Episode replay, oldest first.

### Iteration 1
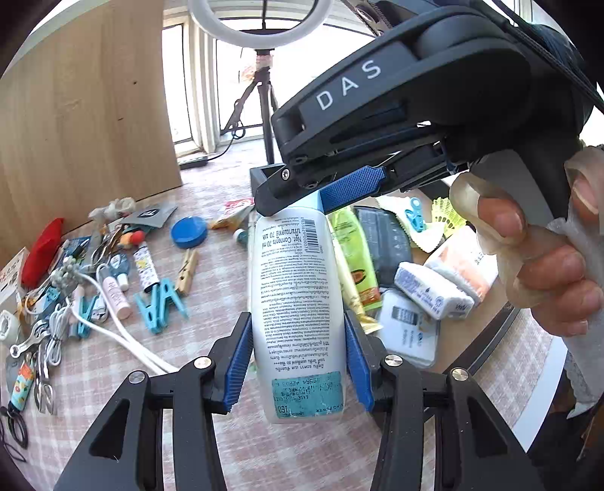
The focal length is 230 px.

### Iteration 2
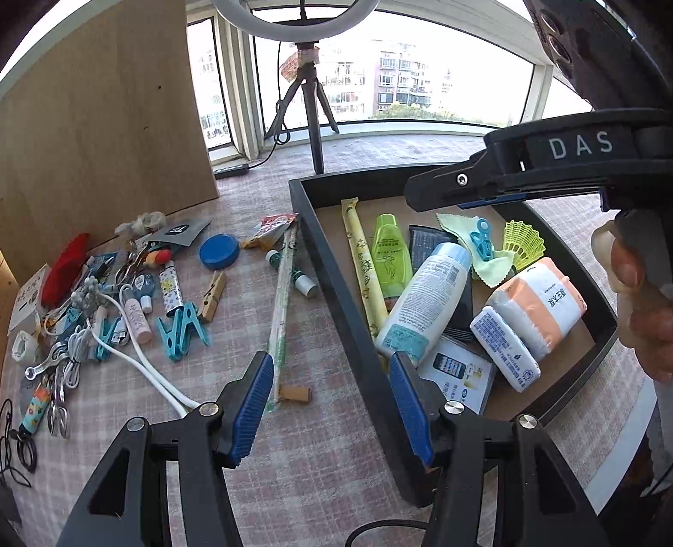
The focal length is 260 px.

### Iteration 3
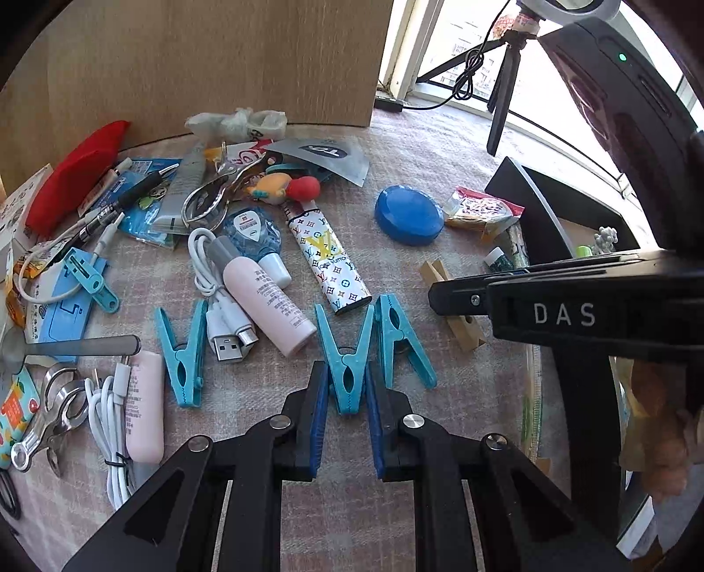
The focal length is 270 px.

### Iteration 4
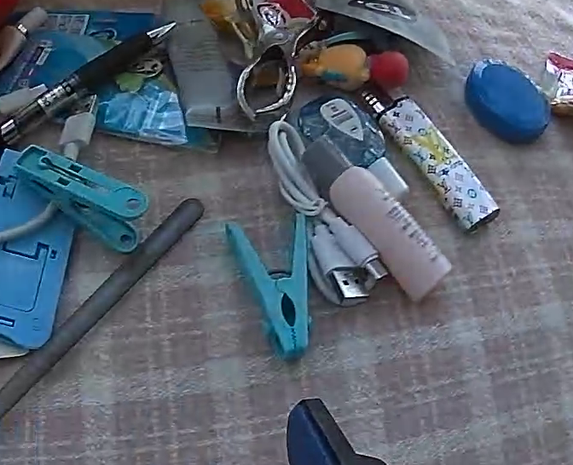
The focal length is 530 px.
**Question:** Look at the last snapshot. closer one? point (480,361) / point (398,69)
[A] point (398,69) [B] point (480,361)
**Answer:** [B]

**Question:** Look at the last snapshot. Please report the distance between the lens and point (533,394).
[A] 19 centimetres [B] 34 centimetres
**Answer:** [A]

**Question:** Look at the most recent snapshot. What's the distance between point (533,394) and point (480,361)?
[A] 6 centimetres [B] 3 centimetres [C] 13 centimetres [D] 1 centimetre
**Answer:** [B]

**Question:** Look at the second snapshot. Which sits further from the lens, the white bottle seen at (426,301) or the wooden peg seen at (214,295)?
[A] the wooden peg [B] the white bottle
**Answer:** [A]

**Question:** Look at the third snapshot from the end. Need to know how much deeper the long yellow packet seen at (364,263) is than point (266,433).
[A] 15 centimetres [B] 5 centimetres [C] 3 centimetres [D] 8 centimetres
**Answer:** [D]

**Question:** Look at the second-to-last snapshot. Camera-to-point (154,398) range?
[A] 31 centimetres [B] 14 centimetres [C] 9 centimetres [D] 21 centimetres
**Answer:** [C]

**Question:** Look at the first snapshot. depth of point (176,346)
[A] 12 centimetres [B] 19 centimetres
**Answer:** [B]

